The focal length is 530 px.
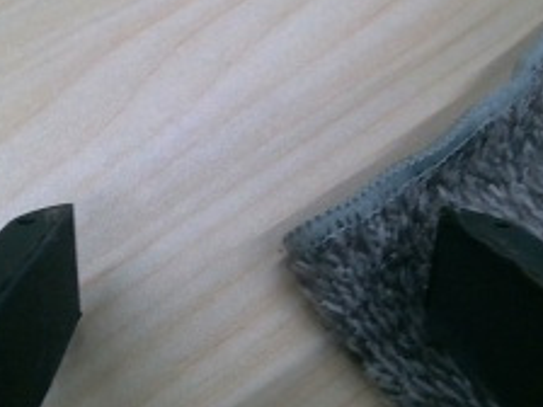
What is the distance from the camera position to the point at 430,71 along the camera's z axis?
0.470ft

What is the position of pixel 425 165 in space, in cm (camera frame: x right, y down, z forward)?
(2.9, -0.7, 10.7)

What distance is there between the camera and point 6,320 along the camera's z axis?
0.063m

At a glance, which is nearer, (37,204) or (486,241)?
(486,241)

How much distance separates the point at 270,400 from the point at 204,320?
0.068ft

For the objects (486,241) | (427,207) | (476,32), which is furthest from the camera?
(476,32)

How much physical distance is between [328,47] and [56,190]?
78mm

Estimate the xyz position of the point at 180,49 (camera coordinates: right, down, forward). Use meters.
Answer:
(-0.024, -0.040, 0.135)

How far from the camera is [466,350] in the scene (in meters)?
0.088

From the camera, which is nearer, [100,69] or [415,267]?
[415,267]

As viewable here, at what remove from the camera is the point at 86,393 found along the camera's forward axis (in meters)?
0.101

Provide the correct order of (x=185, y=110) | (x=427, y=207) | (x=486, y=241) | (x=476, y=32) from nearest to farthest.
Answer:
(x=486, y=241)
(x=427, y=207)
(x=185, y=110)
(x=476, y=32)

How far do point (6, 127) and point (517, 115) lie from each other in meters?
0.115

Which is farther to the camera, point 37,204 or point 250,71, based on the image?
point 250,71

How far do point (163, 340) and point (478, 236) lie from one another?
0.063m

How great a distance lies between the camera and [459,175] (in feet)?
0.359

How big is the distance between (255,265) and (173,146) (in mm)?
35

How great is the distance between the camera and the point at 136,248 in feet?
0.373

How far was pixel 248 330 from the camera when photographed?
111mm

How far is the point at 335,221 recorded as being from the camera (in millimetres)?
100

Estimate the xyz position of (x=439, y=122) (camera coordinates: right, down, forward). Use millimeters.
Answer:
(41, -20, 137)

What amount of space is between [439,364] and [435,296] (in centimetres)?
1.2

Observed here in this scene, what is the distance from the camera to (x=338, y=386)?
109mm
